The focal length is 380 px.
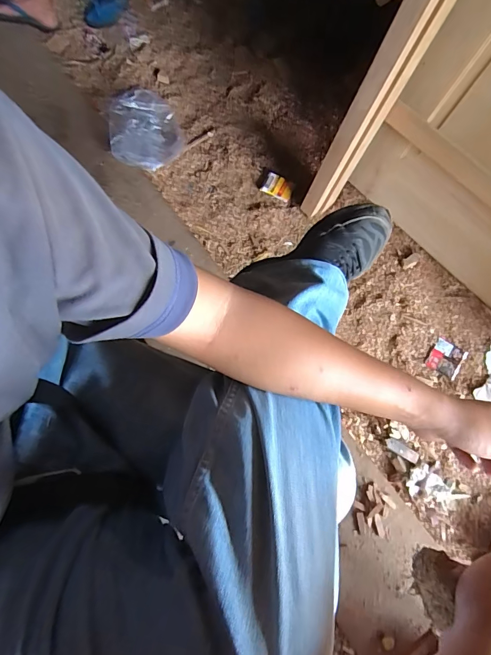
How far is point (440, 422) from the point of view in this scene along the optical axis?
37.8cm

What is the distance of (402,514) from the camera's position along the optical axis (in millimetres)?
863

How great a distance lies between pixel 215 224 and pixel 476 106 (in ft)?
2.184

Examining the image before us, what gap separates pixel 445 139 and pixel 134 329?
86.6cm

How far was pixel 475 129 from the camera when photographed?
821 mm

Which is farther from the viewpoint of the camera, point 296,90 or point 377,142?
point 296,90

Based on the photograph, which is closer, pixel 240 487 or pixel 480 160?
pixel 240 487

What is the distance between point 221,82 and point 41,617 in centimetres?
142.3

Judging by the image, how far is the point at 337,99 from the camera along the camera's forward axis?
1.197 meters

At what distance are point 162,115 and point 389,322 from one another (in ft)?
3.000

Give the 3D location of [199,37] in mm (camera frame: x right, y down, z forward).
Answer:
(-157, -1003, 1325)

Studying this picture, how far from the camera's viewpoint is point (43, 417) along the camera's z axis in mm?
388

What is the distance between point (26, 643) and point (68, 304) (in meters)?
0.259

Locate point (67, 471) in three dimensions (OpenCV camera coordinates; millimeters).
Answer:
(-179, 145, 385)

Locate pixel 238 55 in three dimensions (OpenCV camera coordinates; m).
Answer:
(-0.024, -0.920, 1.295)

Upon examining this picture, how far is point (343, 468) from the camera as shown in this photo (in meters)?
0.440

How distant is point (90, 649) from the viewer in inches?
10.20

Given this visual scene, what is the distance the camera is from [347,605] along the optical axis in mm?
779

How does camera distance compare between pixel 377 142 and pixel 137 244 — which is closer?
pixel 137 244

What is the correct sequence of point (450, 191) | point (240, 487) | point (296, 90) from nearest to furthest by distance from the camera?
point (240, 487), point (450, 191), point (296, 90)

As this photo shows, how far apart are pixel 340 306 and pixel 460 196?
25.80 inches

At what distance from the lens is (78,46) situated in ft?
4.214

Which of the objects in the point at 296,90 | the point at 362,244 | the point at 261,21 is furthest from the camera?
the point at 261,21
